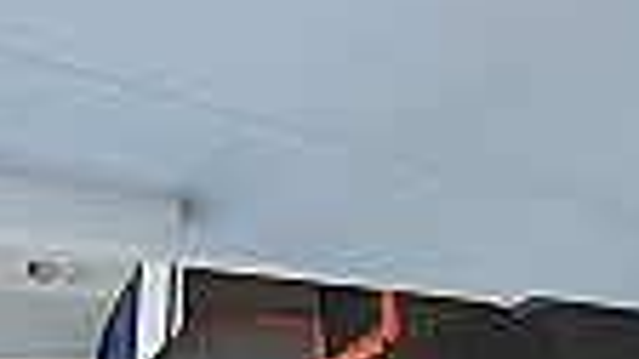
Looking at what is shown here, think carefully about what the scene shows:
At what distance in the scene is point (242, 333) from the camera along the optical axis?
5.779 feet

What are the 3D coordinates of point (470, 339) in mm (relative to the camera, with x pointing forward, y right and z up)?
(1230, 386, -408)

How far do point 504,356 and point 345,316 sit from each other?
29.43 inches

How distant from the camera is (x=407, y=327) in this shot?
4.795ft

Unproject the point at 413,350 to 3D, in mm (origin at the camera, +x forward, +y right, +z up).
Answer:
(1417, 275, -499)

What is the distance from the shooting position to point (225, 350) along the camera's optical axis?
1.699 metres

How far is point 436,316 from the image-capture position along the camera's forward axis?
136.5 centimetres

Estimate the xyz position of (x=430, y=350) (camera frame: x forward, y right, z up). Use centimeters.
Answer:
(135.2, 31.1, -47.8)

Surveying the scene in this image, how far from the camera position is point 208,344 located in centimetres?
167.6

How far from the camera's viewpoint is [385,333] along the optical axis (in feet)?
5.095

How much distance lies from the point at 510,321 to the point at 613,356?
0.258 m

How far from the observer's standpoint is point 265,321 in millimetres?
1818

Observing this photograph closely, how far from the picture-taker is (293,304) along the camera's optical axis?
6.347 feet

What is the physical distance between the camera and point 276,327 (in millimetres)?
1839
